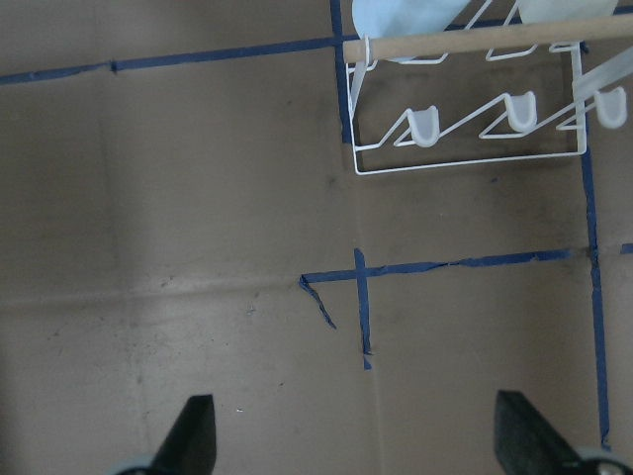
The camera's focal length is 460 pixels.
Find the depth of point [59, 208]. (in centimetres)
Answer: around 48.1 centimetres
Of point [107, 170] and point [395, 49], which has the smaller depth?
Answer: point [395, 49]
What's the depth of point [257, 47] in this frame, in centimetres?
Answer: around 46.9 centimetres
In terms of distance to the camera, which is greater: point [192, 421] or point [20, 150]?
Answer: point [20, 150]
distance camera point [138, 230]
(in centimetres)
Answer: around 48.0 centimetres
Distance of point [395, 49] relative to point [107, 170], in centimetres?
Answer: around 33.0 centimetres
